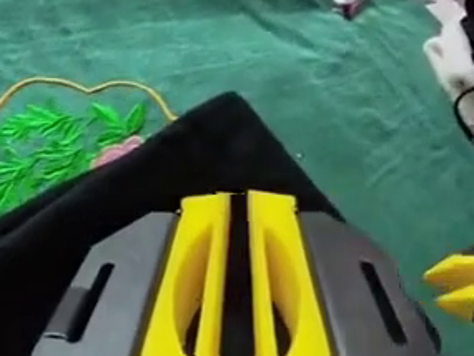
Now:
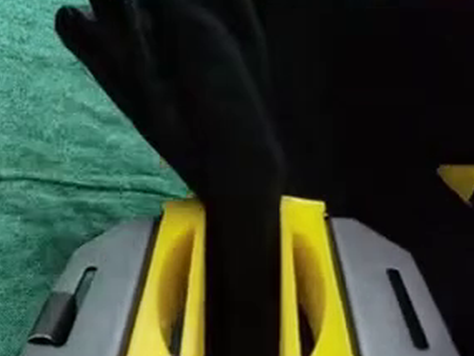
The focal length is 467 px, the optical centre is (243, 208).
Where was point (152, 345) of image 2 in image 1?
moved
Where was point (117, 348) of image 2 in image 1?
moved
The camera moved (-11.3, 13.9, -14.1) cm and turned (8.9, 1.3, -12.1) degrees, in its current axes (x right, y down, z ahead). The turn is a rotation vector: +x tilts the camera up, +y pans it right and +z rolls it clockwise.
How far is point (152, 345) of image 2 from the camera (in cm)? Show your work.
Same point in image 1: it moved, so can't triangulate
Depth ≈ 8.1 cm
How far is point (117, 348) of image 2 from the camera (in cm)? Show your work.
Same point in image 1: it moved, so can't triangulate
Depth ≈ 7.9 cm
